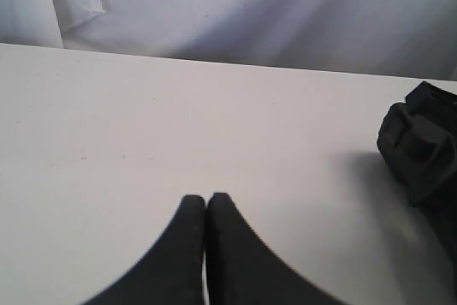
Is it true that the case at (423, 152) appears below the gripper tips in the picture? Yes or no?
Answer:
no
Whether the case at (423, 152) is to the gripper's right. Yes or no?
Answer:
yes
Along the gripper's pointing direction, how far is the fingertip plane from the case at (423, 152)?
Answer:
about 25.8 cm
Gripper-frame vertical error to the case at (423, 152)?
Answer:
8.6 cm down
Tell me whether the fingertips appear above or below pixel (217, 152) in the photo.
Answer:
below
